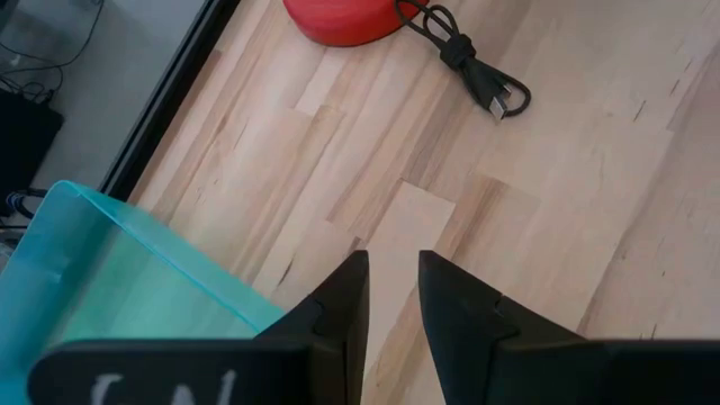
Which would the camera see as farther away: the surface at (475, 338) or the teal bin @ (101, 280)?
the teal bin @ (101, 280)
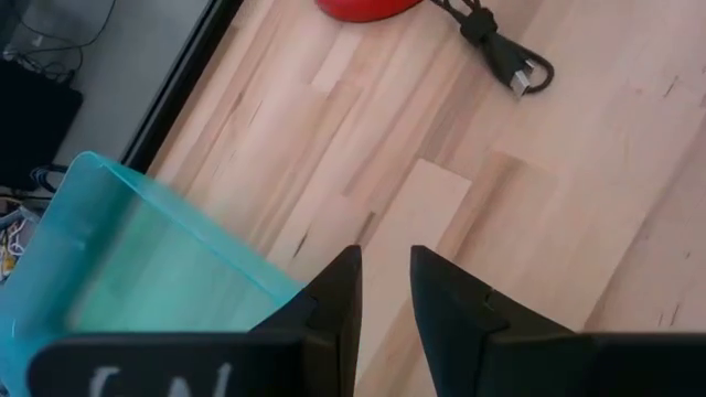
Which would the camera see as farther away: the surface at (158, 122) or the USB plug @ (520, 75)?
the surface at (158, 122)
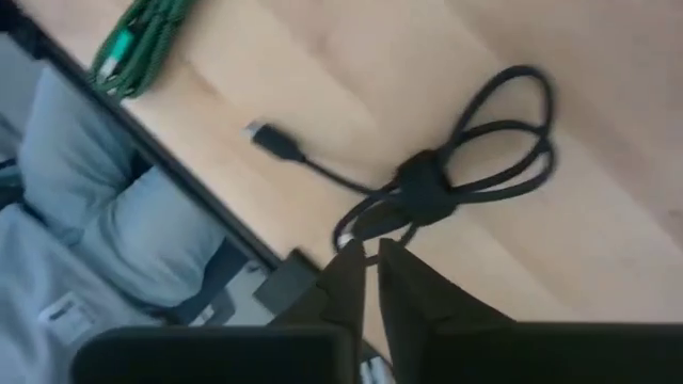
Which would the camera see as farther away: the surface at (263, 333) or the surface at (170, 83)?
the surface at (170, 83)
